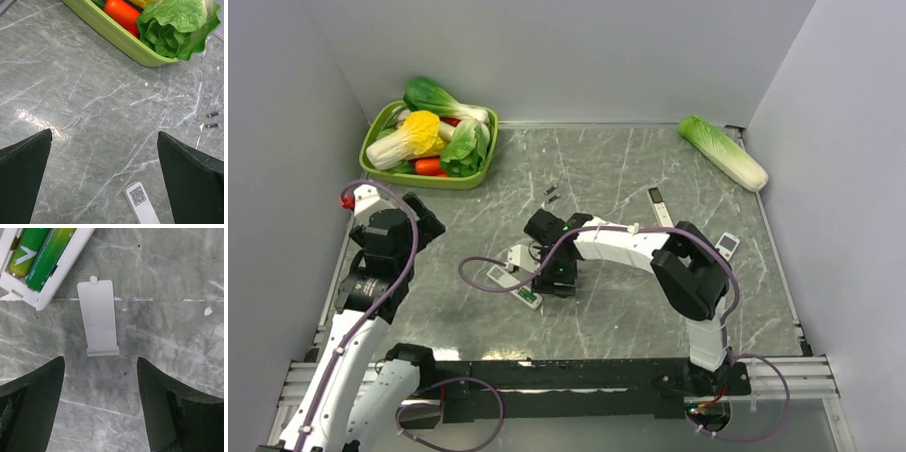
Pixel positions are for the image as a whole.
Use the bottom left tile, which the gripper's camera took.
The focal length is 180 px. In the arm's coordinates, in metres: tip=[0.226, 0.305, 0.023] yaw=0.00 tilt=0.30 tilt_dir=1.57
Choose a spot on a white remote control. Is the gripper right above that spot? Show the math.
White remote control: at (16, 285)
Where the gripper would land: (99, 354)
Gap right in the image ≈ -0.046 m
Gap up in the image ≈ 0.066 m
Image right, in the arm's axes = (cos(yaw), sin(yaw)) = (cos(0.00), sin(0.00)) = (1.000, 0.000)
Image up, in the arm's axes = (-sin(yaw), cos(yaw)) = (0.000, 1.000)
Move = gap right · image right + gap up · image up = -0.046 · (1.000, 0.000) + 0.066 · (0.000, 1.000) = (-0.046, 0.066) m
New position = tip + move = (0.226, 0.305) + (-0.046, 0.066) = (0.180, 0.371) m
Length of the move = √((-0.046)² + 0.066²) = 0.080 m
Lined up (within 0.02 m)? 0.080 ≥ 0.02, so no
